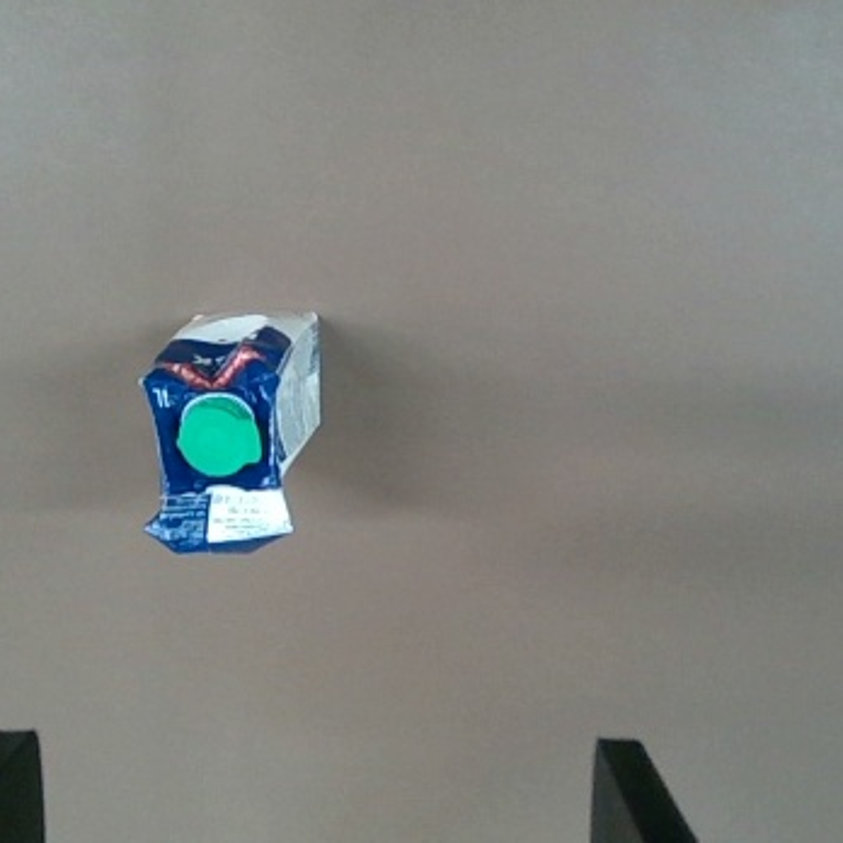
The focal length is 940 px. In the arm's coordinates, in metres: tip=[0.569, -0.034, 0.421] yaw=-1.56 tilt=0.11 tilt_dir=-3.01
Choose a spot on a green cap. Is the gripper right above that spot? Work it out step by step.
Green cap: at (219, 442)
Where the gripper would land: (355, 368)
Offset right in the picture ≈ -0.054 m
Offset up in the picture ≈ 0.003 m
Picture right, in the arm's axes = (cos(yaw), sin(yaw)) = (cos(-1.56), sin(-1.56)) = (0.011, -1.000)
Picture up, in the arm's axes = (-sin(yaw), cos(yaw)) = (1.000, 0.011)
Move = offset right * picture right + offset up * picture up = -0.054 * (0.011, -1.000) + 0.003 * (1.000, 0.011) = (0.002, 0.054) m
Target = tip + move = (0.569, -0.034) + (0.002, 0.054) = (0.571, 0.020) m
Distance to move = sqrt(0.002^2 + 0.054^2) = 0.054 m
Lined up (within 0.02 m)? 0.054 >= 0.02, so no
